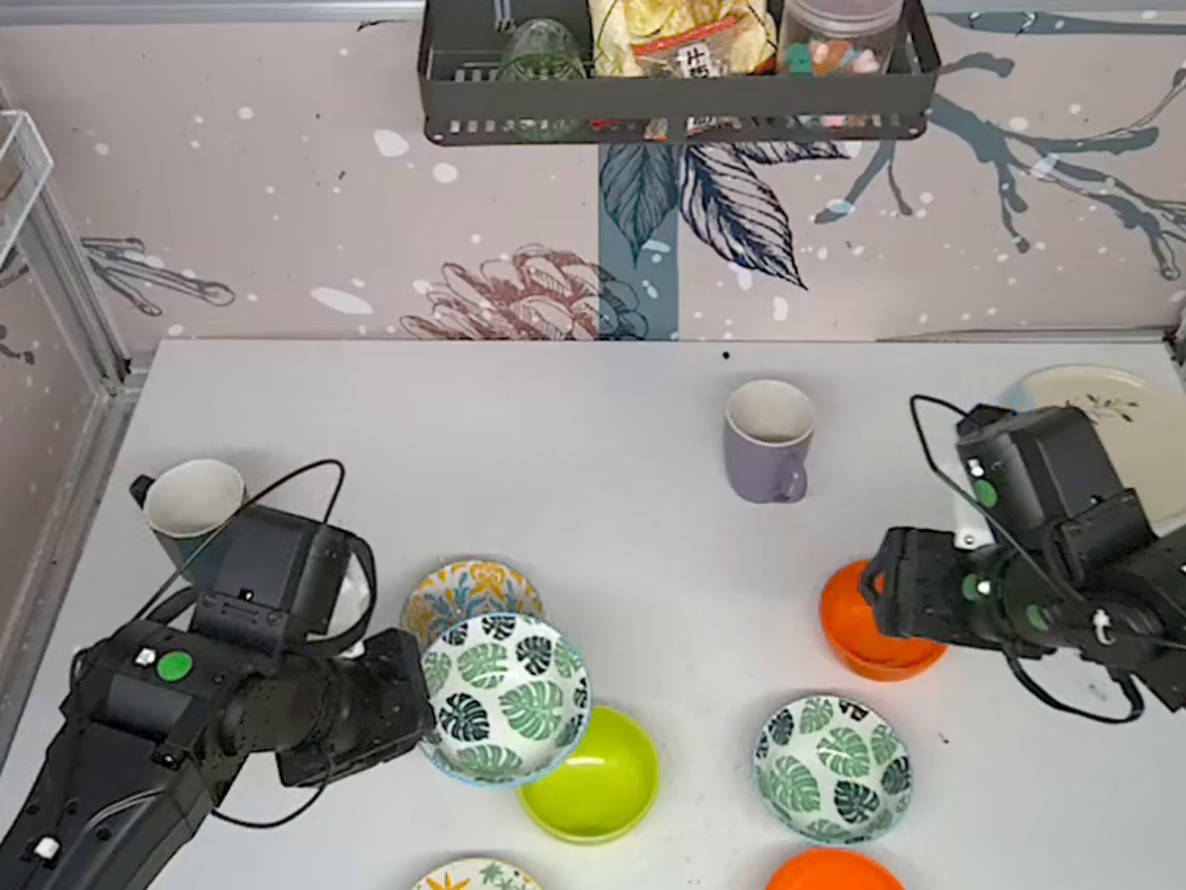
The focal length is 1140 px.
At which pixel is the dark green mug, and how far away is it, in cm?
(196, 507), 101.6 cm
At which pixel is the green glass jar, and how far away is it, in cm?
(542, 52), 95.0 cm
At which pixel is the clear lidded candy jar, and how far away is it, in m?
(844, 8), 0.830 m
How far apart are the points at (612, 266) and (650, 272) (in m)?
0.042
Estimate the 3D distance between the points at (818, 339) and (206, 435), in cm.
66.7
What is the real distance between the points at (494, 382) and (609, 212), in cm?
22.2
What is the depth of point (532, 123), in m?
0.897
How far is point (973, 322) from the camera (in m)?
1.284
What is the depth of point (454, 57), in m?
0.961
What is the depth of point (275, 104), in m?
1.068
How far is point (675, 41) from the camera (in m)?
0.855
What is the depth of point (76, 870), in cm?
45.7
